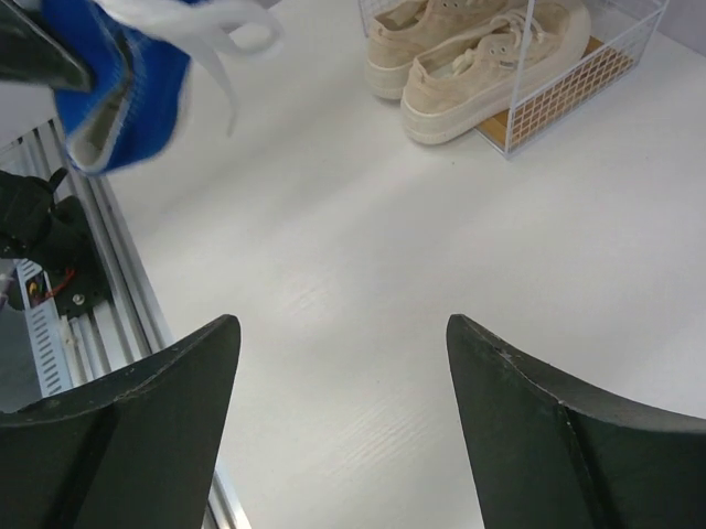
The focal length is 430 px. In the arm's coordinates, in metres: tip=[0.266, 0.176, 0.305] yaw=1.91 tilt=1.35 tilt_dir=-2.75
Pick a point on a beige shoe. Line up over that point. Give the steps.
Beige shoe: at (461, 82)
Where the gripper would land: (407, 428)
Offset right in the picture: about 0.083 m
Offset up in the picture: about 0.342 m
Picture right, in the arm's axes = (cos(yaw), sin(yaw)) = (cos(1.91), sin(1.91)) = (-0.333, 0.943)
Picture up, in the arm's axes = (-sin(yaw), cos(yaw)) = (-0.943, -0.333)
Move = offset right * picture right + offset up * picture up = 0.083 * (-0.333, 0.943) + 0.342 * (-0.943, -0.333) = (-0.350, -0.036) m
Target = tip + move = (0.266, 0.176) + (-0.350, -0.036) = (-0.084, 0.140) m
Distance to move = sqrt((-0.350)^2 + (-0.036)^2) = 0.352 m
Already lined up (within 0.02 m)? 0.352 >= 0.02, so no
